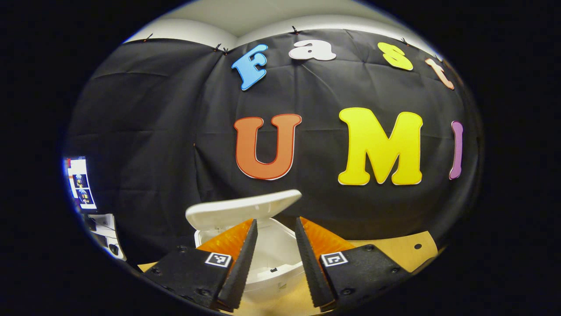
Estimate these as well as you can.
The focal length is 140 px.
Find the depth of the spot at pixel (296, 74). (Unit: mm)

490mm

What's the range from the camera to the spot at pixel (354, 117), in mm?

410mm

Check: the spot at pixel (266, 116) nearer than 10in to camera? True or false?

false

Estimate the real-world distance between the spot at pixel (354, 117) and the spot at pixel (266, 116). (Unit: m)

0.338m

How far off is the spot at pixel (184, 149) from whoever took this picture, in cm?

62.4cm

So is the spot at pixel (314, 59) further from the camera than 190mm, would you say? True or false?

true

